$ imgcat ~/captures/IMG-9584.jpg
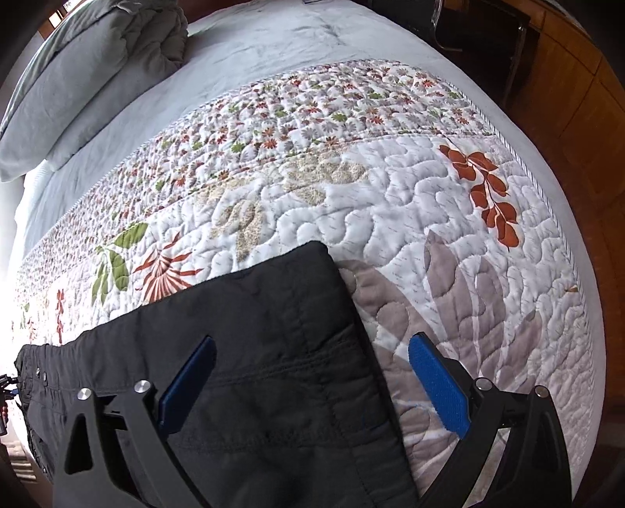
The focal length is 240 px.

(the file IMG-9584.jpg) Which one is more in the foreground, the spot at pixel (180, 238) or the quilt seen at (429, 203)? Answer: Looking at the spot at pixel (180, 238) and the quilt seen at (429, 203), what sits nearer the lens is the quilt seen at (429, 203).
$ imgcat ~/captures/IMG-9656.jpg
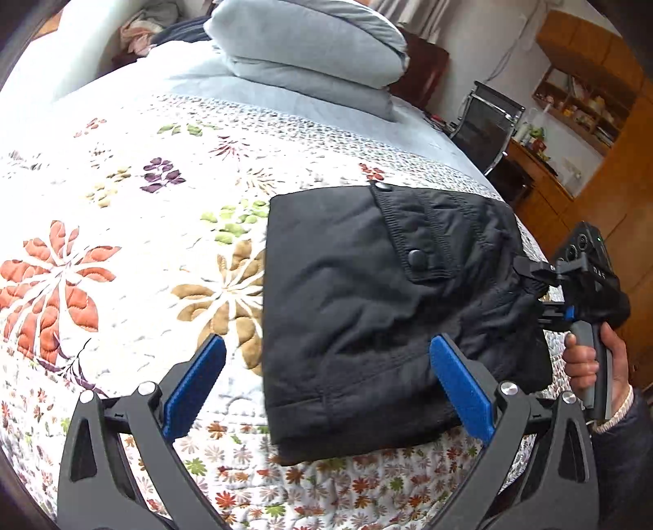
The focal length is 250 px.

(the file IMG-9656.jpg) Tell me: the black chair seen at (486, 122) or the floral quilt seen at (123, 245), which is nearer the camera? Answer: Between the black chair seen at (486, 122) and the floral quilt seen at (123, 245), the one that comes first in depth is the floral quilt.
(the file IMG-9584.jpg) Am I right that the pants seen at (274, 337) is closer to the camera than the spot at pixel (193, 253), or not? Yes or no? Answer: yes
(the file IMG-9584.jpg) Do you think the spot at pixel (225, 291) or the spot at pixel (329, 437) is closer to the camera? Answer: For the spot at pixel (225, 291) versus the spot at pixel (329, 437), closer to the camera is the spot at pixel (329, 437).
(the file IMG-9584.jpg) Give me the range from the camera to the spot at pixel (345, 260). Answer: The estimated depth of the spot at pixel (345, 260) from the camera is 0.144m.
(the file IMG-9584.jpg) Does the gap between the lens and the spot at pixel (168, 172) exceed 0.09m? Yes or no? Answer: yes
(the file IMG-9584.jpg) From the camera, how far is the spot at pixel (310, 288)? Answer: The spot at pixel (310, 288) has a depth from the camera of 0.131m.
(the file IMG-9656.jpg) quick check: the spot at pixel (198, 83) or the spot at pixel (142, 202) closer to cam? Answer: Of the spot at pixel (142, 202) and the spot at pixel (198, 83), the one nearer the lens is the spot at pixel (142, 202).
